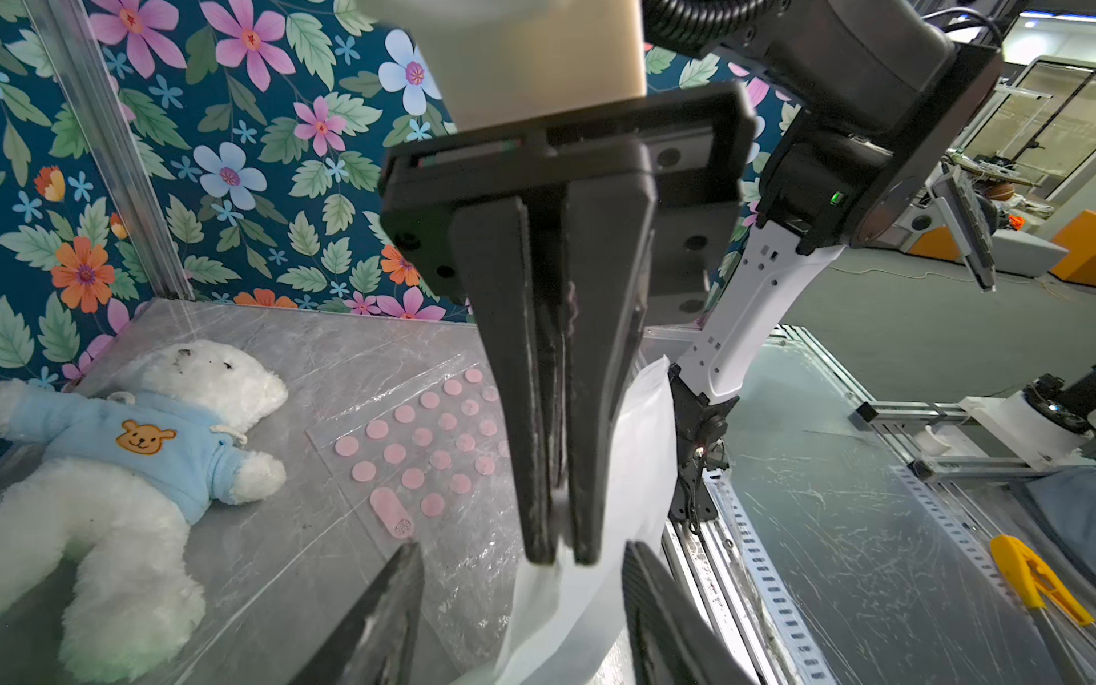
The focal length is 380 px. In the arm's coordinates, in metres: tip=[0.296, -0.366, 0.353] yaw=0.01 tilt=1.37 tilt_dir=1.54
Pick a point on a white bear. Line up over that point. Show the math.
White bear: at (138, 462)
Going straight down, the gripper lands at: (529, 560)
Error right in the image ≈ -0.304 m
Error up in the image ≈ 0.159 m
Image right, in the arm's axes = (cos(yaw), sin(yaw)) = (cos(0.01), sin(0.01)) = (1.000, 0.010)
Image up, in the arm's axes = (-sin(yaw), cos(yaw)) = (-0.010, 1.000)
Move = error right × image right + error up × image up = -0.304 × (1.000, 0.010) + 0.159 × (-0.010, 1.000) = (-0.306, 0.156) m
Target = tip + move = (0.296, -0.366) + (-0.306, 0.156) = (-0.010, -0.210) m
Length of the move = √((-0.306)² + 0.156²) = 0.343 m
Lined up to begin with (within 0.02 m)? 0.343 ≥ 0.02, so no
